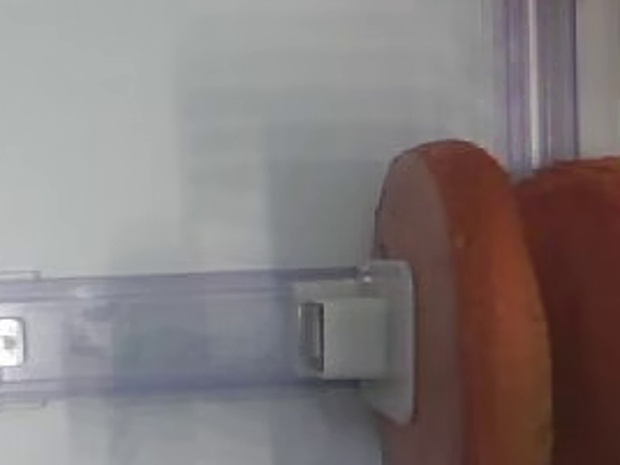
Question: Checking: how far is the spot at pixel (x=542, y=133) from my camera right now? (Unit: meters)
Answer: Roughly 0.332 meters.

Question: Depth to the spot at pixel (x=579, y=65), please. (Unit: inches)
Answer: Roughly 13.1 inches.

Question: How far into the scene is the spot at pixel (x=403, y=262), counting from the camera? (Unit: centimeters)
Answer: Roughly 26.9 centimeters.

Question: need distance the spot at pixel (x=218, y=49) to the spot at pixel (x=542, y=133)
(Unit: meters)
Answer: Roughly 0.094 meters.

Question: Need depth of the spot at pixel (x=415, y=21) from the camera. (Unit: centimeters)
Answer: Roughly 32.7 centimeters.

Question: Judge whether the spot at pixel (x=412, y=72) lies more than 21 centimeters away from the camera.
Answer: Yes.

